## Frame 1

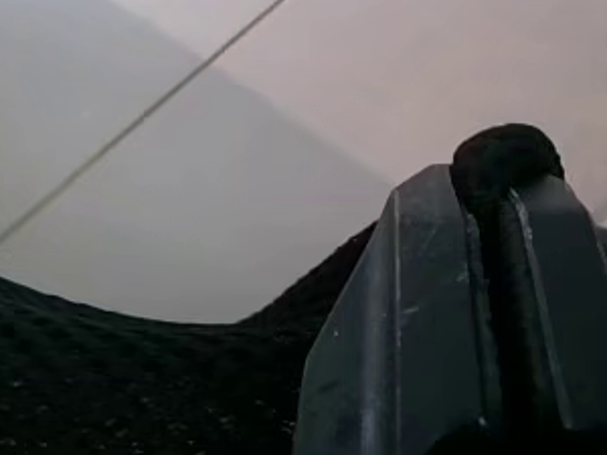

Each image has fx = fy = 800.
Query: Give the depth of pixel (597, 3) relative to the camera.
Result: 266 millimeters
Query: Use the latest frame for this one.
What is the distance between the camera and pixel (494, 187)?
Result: 83 millimeters
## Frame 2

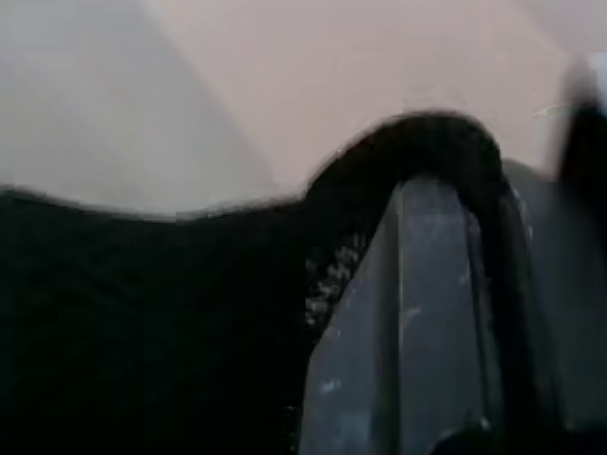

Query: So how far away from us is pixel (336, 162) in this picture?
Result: 103 millimeters
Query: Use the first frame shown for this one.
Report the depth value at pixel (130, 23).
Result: 271 millimeters
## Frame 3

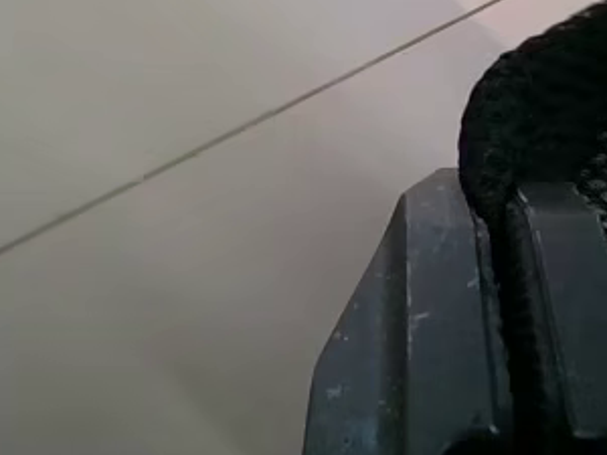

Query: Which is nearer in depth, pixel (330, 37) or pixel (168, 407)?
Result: pixel (168, 407)
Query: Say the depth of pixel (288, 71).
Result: 252 millimeters
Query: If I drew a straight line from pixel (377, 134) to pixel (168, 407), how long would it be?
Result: 104 millimeters
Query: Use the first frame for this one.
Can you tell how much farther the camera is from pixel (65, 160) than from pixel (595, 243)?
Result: 167 millimeters
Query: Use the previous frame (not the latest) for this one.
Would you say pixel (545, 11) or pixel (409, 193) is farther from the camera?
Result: pixel (545, 11)
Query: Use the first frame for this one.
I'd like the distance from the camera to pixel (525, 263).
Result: 68 millimeters
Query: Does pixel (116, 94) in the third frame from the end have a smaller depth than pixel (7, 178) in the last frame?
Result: nope
